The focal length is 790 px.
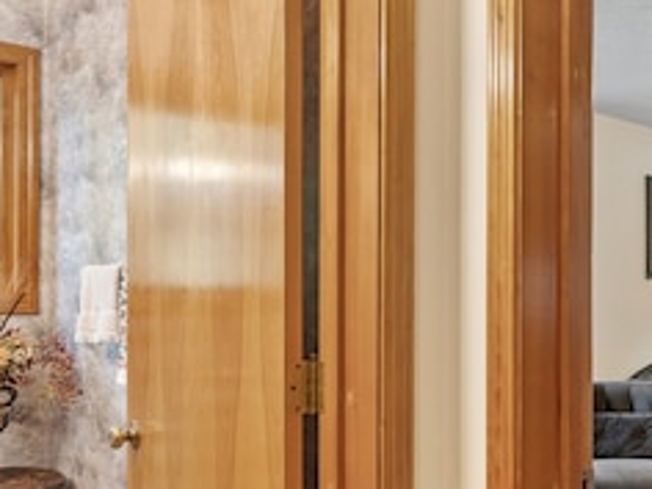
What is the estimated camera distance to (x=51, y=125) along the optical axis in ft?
10.2

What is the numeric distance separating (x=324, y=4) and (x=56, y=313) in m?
2.02

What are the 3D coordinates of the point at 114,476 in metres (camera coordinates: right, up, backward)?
(-0.59, -0.69, -2.50)

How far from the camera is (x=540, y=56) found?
1.15m

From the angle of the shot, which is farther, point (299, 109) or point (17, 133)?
point (17, 133)

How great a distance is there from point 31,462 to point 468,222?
2.37 meters

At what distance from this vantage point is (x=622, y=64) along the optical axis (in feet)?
13.2

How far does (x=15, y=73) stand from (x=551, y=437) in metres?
2.65

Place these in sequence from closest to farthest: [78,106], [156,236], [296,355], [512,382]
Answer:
[512,382], [296,355], [156,236], [78,106]

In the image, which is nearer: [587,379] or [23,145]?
[587,379]

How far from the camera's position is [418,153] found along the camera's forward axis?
125cm

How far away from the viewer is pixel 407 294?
1.22 meters

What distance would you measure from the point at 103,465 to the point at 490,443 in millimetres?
1755

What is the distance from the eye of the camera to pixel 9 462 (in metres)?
3.07

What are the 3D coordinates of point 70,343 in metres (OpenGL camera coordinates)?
(-0.82, -0.35, -2.92)

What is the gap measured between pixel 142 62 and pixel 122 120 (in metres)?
0.57

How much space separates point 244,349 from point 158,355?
0.43 meters

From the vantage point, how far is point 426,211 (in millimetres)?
1255

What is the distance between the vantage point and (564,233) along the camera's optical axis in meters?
1.15

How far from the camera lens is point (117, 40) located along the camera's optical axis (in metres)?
2.59

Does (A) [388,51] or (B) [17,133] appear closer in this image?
(A) [388,51]

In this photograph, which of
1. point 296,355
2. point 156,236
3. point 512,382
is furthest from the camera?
point 156,236

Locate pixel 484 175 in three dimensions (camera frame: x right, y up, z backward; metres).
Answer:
(0.25, 0.10, -1.21)
